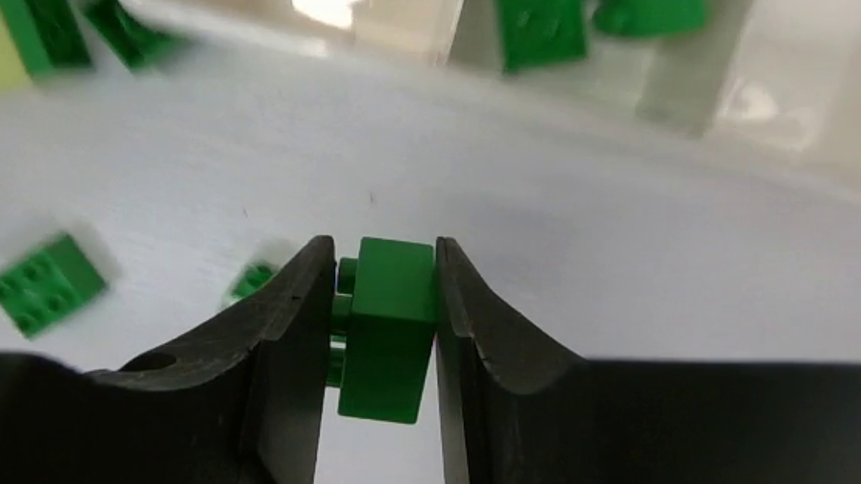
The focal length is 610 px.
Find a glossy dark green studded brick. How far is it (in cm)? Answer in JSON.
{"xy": [391, 348], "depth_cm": 13.3}
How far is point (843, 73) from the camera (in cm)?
24.9
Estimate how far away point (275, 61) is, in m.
0.25
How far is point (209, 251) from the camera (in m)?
0.26
